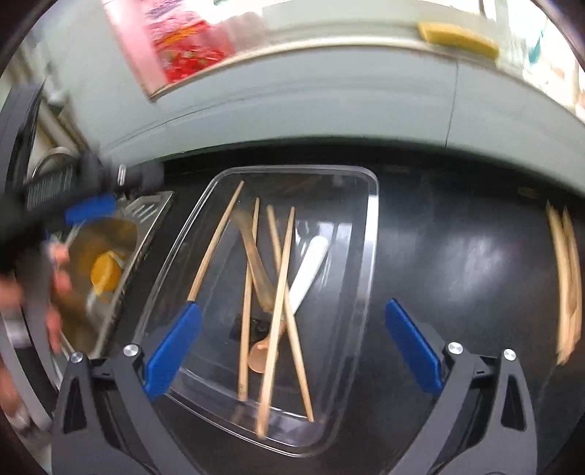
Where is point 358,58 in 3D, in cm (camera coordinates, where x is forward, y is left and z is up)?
(21.3, -8.3, 24.0)

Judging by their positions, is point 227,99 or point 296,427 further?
point 227,99

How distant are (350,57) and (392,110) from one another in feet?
0.324

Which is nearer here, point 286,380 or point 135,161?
point 286,380

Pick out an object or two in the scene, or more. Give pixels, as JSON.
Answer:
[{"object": "clear tray", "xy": [369, 256]}]

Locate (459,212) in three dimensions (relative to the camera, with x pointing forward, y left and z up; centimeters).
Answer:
(22.4, -20.5, 3.7)

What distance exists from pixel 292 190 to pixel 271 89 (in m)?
0.168

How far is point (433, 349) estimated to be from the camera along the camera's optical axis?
2.73 inches

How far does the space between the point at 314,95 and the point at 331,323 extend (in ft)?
0.991

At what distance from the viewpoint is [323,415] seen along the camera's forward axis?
148mm

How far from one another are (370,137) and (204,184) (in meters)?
0.289

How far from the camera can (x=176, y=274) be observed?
0.756 feet

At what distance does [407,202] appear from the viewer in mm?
250

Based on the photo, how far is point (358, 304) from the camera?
158 mm

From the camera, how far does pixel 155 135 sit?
405 mm

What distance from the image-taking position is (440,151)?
0.285 metres

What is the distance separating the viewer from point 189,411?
6.43 inches

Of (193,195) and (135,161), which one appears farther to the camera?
(135,161)
